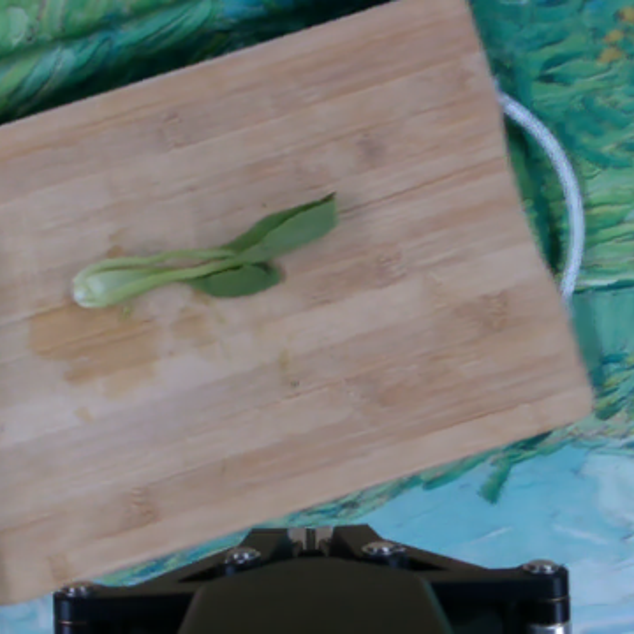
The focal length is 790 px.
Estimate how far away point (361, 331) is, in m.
0.362
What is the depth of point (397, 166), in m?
0.361
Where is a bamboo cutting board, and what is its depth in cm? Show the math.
Position in the image: (141, 430)
Edges: (151, 82), (290, 509)
Size in pixels = sqrt((290 - 151)^2 + (509 - 82)^2) = 449 px
True size ≈ 20.3 cm
Distance = focal length * true size / size in pixels = 790 * 20.3 / 449 = 35.7 cm
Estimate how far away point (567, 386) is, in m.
0.364
